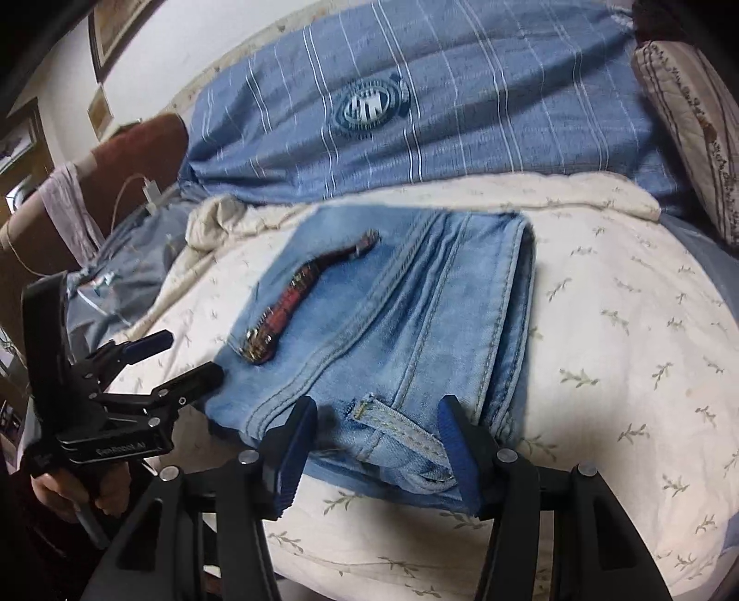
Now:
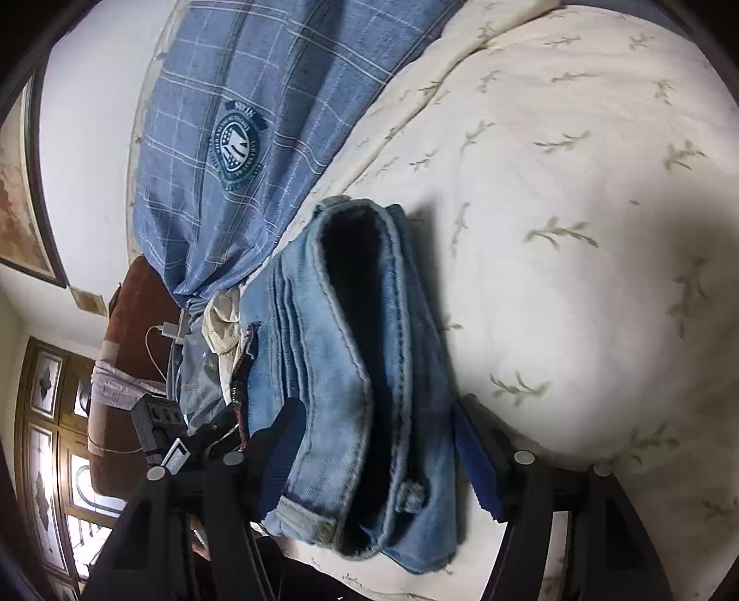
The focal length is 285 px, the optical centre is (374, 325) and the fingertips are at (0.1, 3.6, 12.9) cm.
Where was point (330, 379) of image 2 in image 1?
[458, 313]
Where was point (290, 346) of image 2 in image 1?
[425, 273]
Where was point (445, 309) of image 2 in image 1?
[534, 323]
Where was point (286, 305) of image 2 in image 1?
[442, 244]
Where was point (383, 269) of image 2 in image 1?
[522, 274]
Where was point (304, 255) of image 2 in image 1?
[501, 227]
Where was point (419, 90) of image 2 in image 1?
[546, 198]
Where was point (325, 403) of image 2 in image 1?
[443, 333]
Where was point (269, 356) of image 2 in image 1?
[385, 266]
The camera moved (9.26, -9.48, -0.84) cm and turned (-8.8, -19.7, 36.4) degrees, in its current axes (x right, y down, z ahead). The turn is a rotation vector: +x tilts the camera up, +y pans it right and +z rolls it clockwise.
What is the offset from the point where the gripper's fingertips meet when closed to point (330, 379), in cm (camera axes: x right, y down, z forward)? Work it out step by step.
Same point in image 1: (458, 313)
Lens distortion: small
Without the rotation = (458, 313) rotated by (8.8, 19.7, -36.4) degrees = (534, 173)
Parallax in y = 173 - 379 = -206 px
Pixels from centre = 173 - 325 = -152 px
Depth = (focal length * move down - pixels from centre * move ahead) / parallax = (285 * (-9.48) - (-152) * (-0.84)) / (-206) = (-2701.8 - 127.68) / (-206) = -2829.48 / (-206) = 13.7 cm
Right of the camera = (x - centre x) * depth / focal length = (330 - 374) * 13.7 / 285 = -2.1 cm
Down from the camera = (y - centre y) * depth / focal length = (379 - 325) * 13.7 / 285 = 2.6 cm
Offset = (right, down, depth) - fingertips = (-2.1, 2.6, 13.7) - (0.1, 3.6, 12.9) = (-2.2, -1.0, 0.8) cm
Between the fingers? maybe
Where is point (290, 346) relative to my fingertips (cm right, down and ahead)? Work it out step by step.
Same point in image 1: (425, 273)
Lens distortion: small
Without the rotation = (425, 273) rotated by (8.8, 19.7, -36.4) degrees = (470, 163)
Parallax in y = 163 - 346 = -183 px
Pixels from centre = 163 - 325 = -162 px
Depth = (focal length * move down - pixels from centre * move ahead) / parallax = (285 * (-9.48) - (-162) * (-0.84)) / (-183) = (-2701.8 - 136.08) / (-183) = -2837.88 / (-183) = 15.5 cm
Right of the camera = (x - centre x) * depth / focal length = (290 - 374) * 15.5 / 285 = -4.6 cm
Down from the camera = (y - centre y) * depth / focal length = (346 - 325) * 15.5 / 285 = 1.1 cm
Offset = (right, down, depth) - fingertips = (-4.6, 1.1, 15.5) - (0.1, 3.6, 12.9) = (-4.7, -2.5, 2.6) cm
Between the fingers? no
